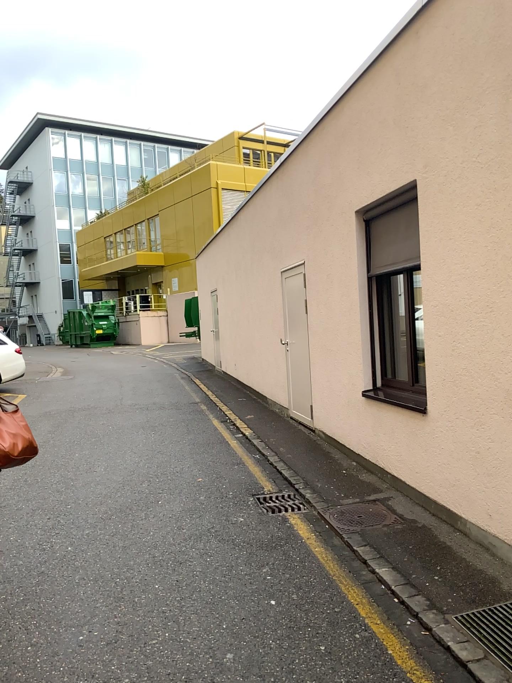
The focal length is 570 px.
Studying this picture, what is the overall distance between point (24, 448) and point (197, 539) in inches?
56.7

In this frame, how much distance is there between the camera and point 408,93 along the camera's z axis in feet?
13.8

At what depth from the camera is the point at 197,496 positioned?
4988mm

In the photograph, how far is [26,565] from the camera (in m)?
3.63

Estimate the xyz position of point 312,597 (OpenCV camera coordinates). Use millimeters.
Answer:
(320, 1473, 3170)

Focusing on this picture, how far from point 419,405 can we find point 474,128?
2.01 metres

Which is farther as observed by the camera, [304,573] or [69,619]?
[304,573]

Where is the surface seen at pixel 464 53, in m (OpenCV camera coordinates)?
(1.28, -1.72, 3.48)

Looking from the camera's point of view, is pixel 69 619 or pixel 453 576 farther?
pixel 453 576

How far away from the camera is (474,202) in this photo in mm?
3461

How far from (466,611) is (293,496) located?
2.13 m

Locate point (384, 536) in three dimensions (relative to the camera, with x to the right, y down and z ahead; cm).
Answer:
(89, 139, 391)

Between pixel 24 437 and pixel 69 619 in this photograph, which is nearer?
pixel 69 619

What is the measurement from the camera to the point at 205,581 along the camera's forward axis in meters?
3.38

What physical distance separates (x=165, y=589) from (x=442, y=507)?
6.88 ft

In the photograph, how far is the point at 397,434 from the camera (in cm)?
474

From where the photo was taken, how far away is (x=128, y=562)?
3623 mm

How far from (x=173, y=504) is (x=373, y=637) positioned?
236 cm

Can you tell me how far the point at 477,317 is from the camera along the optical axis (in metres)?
3.53

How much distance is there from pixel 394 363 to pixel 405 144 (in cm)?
179

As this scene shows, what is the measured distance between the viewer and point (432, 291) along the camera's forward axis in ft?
13.2
